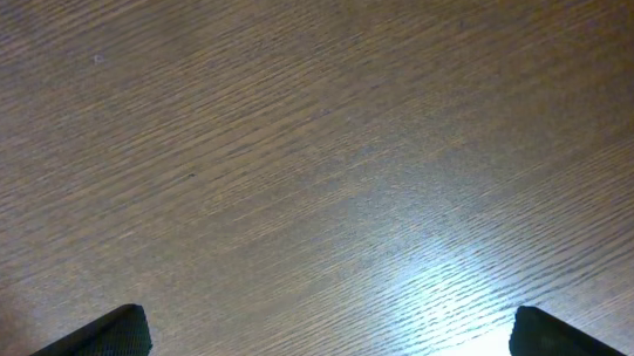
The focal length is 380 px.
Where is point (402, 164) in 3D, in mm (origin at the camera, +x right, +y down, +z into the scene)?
(52, -8, 231)

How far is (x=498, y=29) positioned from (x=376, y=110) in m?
0.088

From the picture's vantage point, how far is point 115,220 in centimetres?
21.6

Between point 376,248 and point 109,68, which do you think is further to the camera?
point 376,248

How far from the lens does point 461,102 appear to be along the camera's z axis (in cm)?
22.9

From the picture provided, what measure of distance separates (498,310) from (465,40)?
0.181m

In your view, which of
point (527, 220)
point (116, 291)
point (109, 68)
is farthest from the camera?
point (527, 220)

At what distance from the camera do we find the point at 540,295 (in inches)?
10.21

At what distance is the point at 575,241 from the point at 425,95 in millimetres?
150

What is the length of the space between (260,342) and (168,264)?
3.00 inches

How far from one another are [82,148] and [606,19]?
0.318 metres

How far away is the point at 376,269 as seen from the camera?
0.241 m

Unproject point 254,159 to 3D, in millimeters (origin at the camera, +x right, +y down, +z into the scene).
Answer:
(-35, -10, 220)

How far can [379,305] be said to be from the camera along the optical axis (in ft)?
0.805

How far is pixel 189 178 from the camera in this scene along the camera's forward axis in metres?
0.217

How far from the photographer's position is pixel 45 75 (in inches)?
7.85

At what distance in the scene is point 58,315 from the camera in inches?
8.70

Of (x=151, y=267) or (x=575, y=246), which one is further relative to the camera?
(x=575, y=246)

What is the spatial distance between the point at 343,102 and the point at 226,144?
0.071 m

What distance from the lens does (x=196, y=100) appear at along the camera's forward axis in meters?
0.211

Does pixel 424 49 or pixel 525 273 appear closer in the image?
pixel 424 49

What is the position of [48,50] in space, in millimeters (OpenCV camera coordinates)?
(-138, -65, 198)

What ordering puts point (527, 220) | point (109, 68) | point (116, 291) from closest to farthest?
1. point (109, 68)
2. point (116, 291)
3. point (527, 220)
